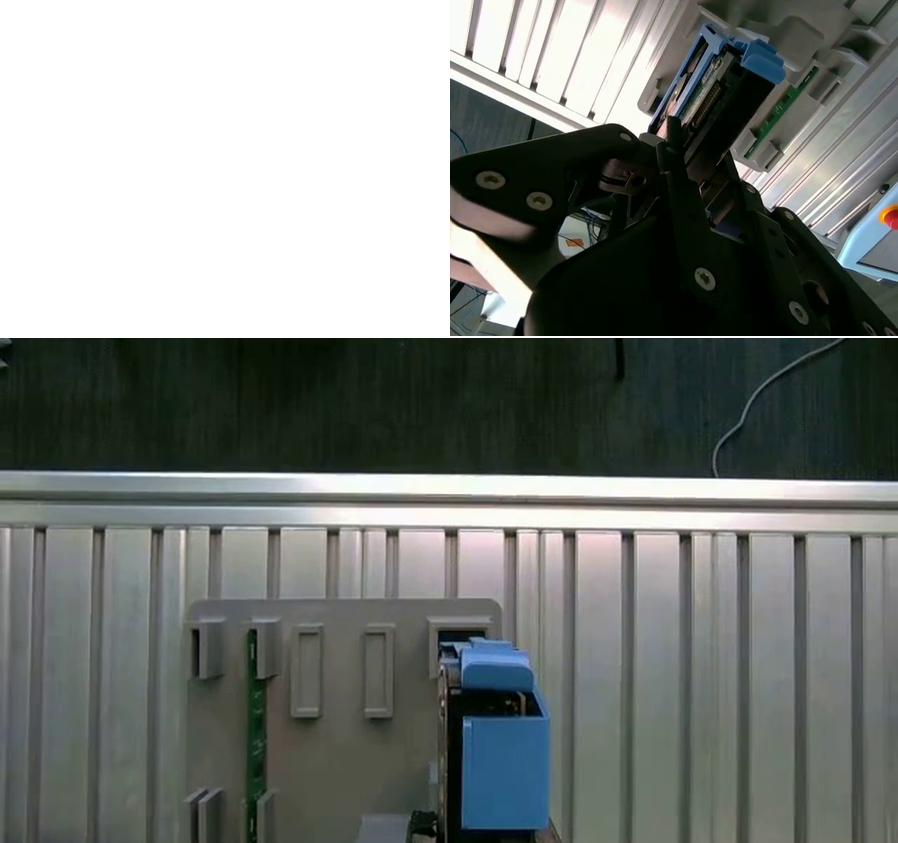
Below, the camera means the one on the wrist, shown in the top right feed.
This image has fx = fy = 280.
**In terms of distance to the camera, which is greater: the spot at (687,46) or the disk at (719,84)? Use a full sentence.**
Given the spot at (687,46) and the disk at (719,84), the farther one from the lens is the spot at (687,46).

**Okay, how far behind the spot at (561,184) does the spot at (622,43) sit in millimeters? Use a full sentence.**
The spot at (622,43) sits deeper in the scene than the spot at (561,184), by 250 millimeters.

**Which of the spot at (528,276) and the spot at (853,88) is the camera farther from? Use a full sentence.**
Checking the spot at (528,276) against the spot at (853,88), the farther from the camera turns out to be the spot at (853,88).

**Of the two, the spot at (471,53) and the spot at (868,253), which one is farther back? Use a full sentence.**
Depth comparison of the spot at (471,53) and the spot at (868,253): the farther is the spot at (868,253).

